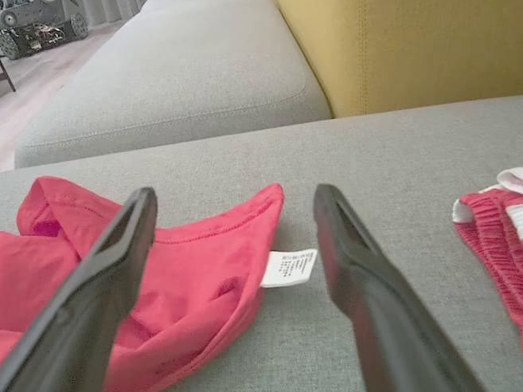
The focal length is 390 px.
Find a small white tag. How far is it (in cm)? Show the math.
Location: (290, 264)
Edge pixels: (266, 269), (312, 266)
Size in the image = √((312 - 266)² + (269 - 266)²) = 46 px
True size ≈ 2.8 cm
Depth = focal length × true size / size in the image = 390 × 2.8 / 46 = 23.7 cm
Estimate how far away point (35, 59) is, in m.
2.92
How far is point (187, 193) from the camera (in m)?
0.36
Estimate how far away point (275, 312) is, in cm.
23.3
